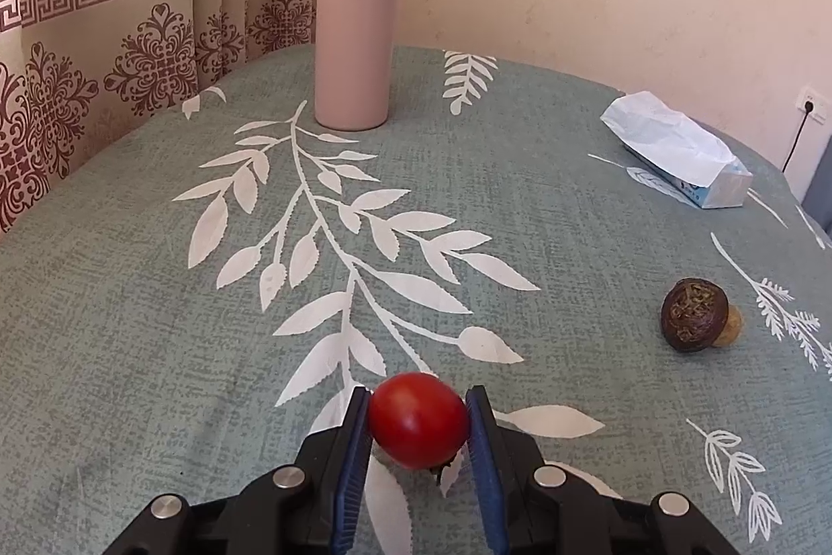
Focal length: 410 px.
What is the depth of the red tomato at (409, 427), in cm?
11.4
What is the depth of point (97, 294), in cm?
15.3
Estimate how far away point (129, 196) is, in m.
0.206
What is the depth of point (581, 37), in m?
0.861
